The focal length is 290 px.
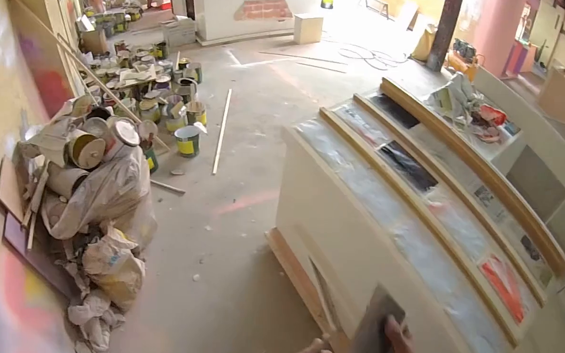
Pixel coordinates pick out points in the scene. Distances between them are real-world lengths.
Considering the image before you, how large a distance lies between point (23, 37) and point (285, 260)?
225.6 cm

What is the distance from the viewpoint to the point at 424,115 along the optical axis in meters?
1.189

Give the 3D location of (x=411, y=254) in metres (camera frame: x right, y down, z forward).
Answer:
(0.407, 0.236, 0.825)

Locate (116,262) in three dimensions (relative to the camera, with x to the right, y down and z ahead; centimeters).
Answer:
(-79.9, 42.3, 121.6)

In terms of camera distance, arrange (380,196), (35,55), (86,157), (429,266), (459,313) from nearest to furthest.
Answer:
(459,313) < (429,266) < (380,196) < (86,157) < (35,55)

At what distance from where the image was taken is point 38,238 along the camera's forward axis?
0.942m

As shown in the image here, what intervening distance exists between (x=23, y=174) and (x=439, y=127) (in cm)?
199.2

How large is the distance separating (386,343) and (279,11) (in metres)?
4.406

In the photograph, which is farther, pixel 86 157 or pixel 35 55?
pixel 35 55

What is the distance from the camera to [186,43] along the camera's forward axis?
11.923ft

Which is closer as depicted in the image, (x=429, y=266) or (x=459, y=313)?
(x=459, y=313)

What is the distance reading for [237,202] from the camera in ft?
6.440

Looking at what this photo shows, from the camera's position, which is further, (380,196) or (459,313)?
(380,196)

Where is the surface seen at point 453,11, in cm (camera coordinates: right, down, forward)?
(258.8, -238.8, 321.9)

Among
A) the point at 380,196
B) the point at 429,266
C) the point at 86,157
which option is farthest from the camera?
the point at 86,157

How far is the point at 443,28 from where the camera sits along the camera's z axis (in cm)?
353.3

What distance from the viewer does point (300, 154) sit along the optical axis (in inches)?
45.13

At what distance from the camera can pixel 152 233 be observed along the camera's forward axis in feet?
5.375

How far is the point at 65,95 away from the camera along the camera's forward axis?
170.7 centimetres

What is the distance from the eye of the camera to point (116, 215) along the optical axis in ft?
3.990

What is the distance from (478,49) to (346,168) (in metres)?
4.779

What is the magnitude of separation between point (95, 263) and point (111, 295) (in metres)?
0.244

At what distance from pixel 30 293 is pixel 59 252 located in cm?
25.5
